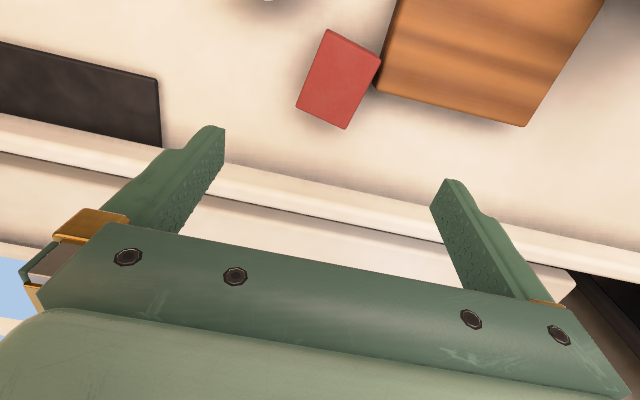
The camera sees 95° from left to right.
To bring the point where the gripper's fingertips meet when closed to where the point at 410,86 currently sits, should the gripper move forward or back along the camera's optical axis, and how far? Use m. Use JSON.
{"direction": "forward", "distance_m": 0.200}

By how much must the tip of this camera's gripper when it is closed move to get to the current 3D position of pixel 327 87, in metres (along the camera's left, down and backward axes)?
(-0.002, -0.117, -0.195)

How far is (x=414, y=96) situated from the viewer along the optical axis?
0.358m

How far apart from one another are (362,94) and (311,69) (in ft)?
0.216

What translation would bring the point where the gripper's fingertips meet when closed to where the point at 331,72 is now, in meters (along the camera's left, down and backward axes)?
(-0.006, -0.130, -0.186)

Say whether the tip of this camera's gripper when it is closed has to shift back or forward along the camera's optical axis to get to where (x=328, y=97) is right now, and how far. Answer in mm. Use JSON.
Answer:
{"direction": "forward", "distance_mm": 201}

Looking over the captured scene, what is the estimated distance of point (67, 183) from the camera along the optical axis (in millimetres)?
503

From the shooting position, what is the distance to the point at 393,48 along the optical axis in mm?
331

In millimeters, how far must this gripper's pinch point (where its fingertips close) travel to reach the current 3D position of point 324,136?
296

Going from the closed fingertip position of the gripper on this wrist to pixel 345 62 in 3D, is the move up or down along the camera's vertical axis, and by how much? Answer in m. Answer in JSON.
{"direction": "up", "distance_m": 0.139}

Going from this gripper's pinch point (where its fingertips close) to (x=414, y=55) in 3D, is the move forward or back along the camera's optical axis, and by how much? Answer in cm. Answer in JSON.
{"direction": "forward", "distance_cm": 18.2}

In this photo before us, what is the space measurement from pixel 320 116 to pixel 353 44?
87 millimetres

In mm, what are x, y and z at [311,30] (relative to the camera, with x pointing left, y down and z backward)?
(10, -208, -363)

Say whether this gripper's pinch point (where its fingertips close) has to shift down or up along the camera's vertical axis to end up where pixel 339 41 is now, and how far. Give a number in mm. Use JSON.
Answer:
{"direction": "up", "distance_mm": 156}

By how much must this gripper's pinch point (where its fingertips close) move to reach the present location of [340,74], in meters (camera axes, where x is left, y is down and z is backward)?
(-0.016, -0.128, -0.187)

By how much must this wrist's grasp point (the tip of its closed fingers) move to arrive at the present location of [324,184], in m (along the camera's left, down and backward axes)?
(0.000, -0.008, -0.297)

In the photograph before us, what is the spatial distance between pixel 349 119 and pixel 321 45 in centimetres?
8.9

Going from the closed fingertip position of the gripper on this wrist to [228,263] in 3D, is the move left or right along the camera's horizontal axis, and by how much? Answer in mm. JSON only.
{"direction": "left", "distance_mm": 26}

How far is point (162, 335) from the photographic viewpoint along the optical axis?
4.7 cm

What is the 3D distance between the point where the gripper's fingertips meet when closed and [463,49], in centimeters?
27.8
